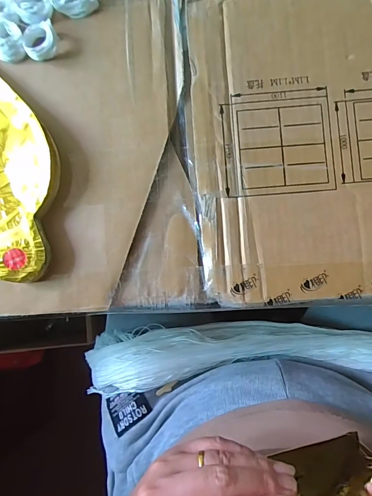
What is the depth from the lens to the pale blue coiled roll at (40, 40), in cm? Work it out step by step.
Edges: (41, 21), (41, 61)
Real size across the view ≈ 3.2 cm
Size in pixels = 61 − 21 = 40 px
Focal length ≈ 330 px
Depth = focal length × real size / size in pixels = 330 × 3.2 / 40 = 26.4 cm
